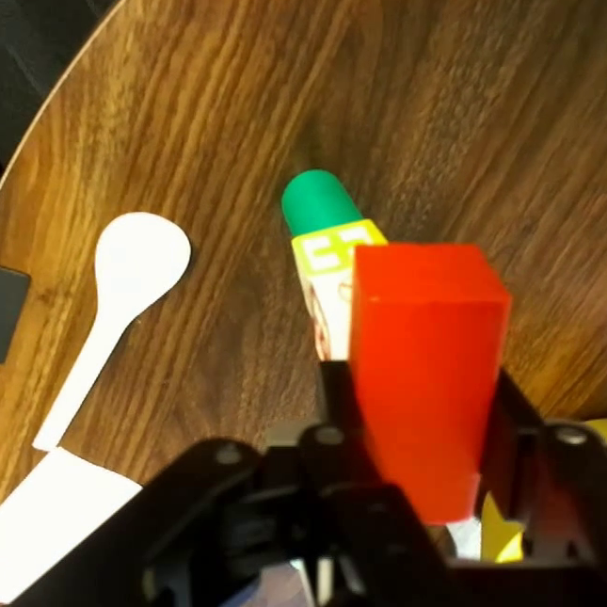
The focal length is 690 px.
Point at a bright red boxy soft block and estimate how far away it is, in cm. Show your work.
Location: (432, 359)
Edges: (352, 379), (495, 388)
Span in pixels = √((495 − 352)² + (388 − 379)²) = 143 px
Real span ≈ 3.1 cm
Depth = focal length × real span / span in pixels = 690 × 3.1 / 143 = 15.0 cm
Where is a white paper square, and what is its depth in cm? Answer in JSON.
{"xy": [39, 527], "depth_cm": 38.3}
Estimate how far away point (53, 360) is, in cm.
32.5
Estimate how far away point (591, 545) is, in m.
0.09
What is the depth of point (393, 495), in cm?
10.1
